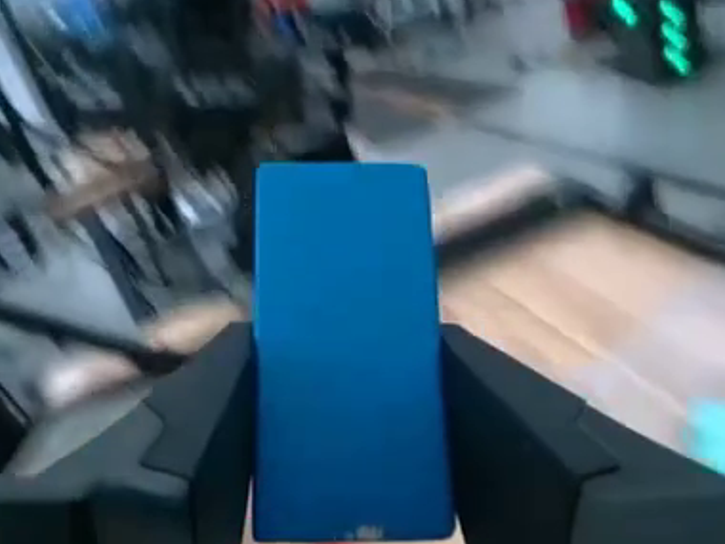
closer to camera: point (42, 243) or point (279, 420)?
In the comparison between point (42, 243) and point (279, 420), the closer to the camera is point (279, 420).

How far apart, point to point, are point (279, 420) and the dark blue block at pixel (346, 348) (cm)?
The direct distance between point (279, 420) and the dark blue block at pixel (346, 348) works out to 1.4 centimeters.

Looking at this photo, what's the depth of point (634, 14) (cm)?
Relative to the camera, point (634, 14) sits at a depth of 344.0 centimeters.

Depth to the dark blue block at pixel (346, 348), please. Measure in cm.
Looking through the camera, the dark blue block at pixel (346, 348) is about 9.1 centimeters away.

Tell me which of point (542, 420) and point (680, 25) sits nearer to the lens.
In the depth comparison of point (542, 420) and point (680, 25), the closer one is point (542, 420).

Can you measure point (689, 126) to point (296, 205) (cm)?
A string stretched from point (689, 126) to point (296, 205) would measure 317.1 centimeters.

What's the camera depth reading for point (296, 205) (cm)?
Point (296, 205) appears at a camera distance of 9.6 centimeters.

